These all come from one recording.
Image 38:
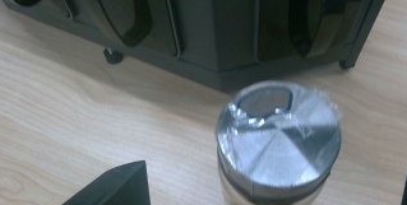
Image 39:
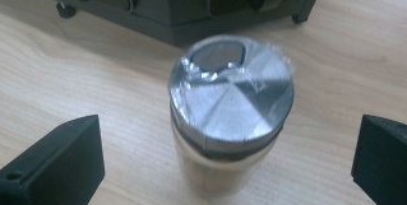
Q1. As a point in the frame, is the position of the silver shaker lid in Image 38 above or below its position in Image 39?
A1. Below.

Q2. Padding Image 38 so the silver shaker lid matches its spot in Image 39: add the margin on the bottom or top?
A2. Bottom.

